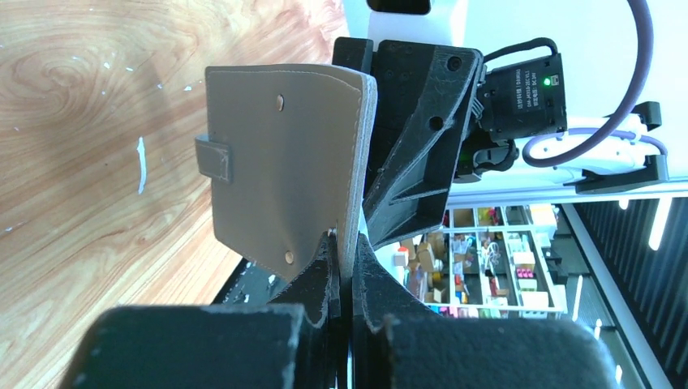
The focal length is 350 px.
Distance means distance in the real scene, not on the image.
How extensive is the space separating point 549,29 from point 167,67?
0.641 m

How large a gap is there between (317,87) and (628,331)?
4919 mm

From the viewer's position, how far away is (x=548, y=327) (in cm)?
3.4

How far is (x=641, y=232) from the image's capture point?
11.928ft

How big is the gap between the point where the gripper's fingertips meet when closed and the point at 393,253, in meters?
0.746

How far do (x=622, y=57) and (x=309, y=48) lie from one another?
55.0cm

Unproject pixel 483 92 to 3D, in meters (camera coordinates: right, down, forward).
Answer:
(0.097, -0.077, 0.256)

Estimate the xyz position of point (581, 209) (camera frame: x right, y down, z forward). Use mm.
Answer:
(3027, 152, 4559)

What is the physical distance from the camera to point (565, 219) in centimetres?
464.9

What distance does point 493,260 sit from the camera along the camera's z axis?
4.792m

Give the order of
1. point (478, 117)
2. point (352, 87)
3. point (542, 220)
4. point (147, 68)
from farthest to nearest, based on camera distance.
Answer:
point (542, 220)
point (478, 117)
point (147, 68)
point (352, 87)

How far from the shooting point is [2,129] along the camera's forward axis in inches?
5.68

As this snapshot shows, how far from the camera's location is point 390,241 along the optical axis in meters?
0.188

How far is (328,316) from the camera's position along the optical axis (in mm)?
67

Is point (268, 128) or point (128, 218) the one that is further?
point (128, 218)

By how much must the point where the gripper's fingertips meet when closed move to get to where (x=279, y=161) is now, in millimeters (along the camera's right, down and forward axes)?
(-29, -33, 0)

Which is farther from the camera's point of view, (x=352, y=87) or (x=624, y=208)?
(x=624, y=208)

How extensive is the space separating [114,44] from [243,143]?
4.18 inches

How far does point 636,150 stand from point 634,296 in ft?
14.972

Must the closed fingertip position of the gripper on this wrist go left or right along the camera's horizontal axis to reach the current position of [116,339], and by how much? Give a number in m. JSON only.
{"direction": "left", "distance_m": 0.020}

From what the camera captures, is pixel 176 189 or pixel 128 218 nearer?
pixel 128 218

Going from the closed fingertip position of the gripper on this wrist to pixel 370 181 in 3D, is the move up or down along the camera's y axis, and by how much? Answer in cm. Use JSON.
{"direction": "up", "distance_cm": 2.6}

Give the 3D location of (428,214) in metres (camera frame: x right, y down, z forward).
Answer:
(0.047, 0.010, 0.211)

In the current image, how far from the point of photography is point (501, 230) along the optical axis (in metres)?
4.953

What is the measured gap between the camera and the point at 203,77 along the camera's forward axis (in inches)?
10.33

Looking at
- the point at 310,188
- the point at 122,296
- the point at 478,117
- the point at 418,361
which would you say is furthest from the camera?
the point at 478,117

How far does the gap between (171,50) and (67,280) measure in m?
0.157
